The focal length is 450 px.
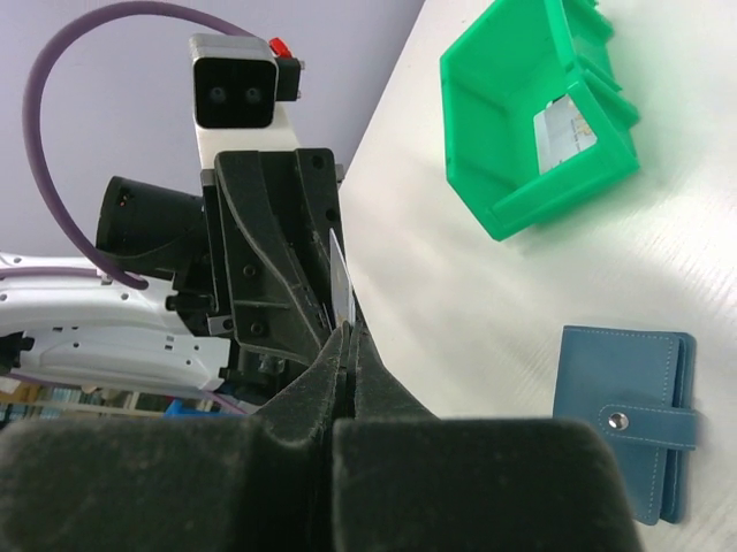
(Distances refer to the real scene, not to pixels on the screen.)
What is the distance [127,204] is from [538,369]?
0.306 metres

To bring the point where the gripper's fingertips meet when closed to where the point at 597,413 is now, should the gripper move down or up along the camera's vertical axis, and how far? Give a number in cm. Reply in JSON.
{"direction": "down", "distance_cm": 6.3}

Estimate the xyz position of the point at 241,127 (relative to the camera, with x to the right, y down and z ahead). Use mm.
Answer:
(-71, -82, 244)

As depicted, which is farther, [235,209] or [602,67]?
[602,67]

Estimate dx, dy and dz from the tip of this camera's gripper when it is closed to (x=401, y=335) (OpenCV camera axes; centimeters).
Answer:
(3.9, 4.3, 35.1)

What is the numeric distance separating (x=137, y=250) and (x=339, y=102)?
53.7 centimetres

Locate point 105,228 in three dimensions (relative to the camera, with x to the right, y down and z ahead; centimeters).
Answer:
(-16.2, -3.1, 27.3)

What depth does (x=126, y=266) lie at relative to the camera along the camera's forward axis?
294 millimetres

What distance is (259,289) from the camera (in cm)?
22.5

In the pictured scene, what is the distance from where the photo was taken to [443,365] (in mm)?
430

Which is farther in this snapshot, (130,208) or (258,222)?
(130,208)

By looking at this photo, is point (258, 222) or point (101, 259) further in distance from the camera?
point (101, 259)

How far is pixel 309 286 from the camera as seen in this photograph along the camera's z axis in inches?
7.54

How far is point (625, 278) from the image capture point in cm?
29.9

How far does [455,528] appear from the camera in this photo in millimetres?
29

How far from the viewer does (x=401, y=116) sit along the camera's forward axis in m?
0.629

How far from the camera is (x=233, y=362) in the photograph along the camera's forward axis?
518 millimetres

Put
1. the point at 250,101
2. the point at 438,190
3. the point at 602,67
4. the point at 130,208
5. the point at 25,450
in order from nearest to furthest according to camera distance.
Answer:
the point at 25,450, the point at 250,101, the point at 130,208, the point at 602,67, the point at 438,190

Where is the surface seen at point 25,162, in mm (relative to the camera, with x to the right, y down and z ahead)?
(-484, -162, 625)

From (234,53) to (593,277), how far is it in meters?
0.269

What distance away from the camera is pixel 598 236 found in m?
0.325

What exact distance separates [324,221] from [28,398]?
113.44 inches

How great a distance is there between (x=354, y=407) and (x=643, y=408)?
226 mm

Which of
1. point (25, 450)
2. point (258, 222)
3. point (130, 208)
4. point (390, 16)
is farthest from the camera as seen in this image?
point (390, 16)

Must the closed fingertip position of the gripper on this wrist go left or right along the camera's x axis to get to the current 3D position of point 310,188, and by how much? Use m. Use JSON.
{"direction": "left", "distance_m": 0.025}

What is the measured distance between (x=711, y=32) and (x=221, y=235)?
33.5 cm

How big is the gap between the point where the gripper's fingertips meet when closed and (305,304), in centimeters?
4.4
